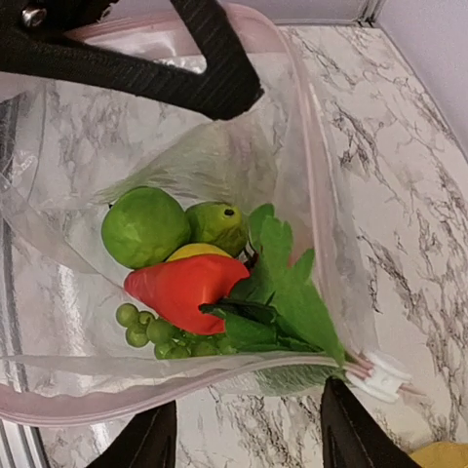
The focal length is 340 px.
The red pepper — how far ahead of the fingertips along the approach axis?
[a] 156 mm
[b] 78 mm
[b] 78 mm
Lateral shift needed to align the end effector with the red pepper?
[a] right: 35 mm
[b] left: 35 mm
[b] left: 35 mm
